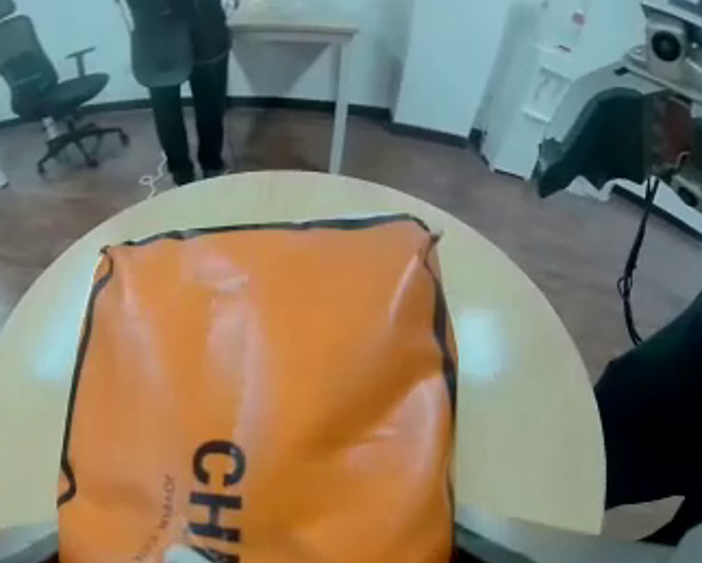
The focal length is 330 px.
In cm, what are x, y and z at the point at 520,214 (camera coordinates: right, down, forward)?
(101.3, -41.0, 199.5)

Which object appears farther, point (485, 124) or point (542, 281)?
point (485, 124)

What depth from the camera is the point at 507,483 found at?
0.22 metres

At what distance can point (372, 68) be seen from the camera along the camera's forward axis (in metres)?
2.22

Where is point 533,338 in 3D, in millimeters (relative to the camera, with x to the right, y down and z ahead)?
(183, 50, 324)

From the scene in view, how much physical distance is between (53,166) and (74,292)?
2.36m

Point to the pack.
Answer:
(259, 527)

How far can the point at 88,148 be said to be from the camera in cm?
181.7

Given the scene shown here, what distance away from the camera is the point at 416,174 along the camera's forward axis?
2.02 meters

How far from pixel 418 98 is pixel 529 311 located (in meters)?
2.24

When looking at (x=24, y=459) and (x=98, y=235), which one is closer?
(x=24, y=459)

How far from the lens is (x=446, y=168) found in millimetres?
2163

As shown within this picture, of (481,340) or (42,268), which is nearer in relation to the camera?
(481,340)

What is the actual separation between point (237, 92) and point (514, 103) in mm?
1911

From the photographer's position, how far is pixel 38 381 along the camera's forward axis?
0.605 ft

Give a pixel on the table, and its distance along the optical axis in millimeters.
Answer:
(522, 372), 293 millimeters

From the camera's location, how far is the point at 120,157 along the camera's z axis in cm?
175.6

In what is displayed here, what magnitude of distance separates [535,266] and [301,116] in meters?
1.85

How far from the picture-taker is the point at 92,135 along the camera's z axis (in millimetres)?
1806
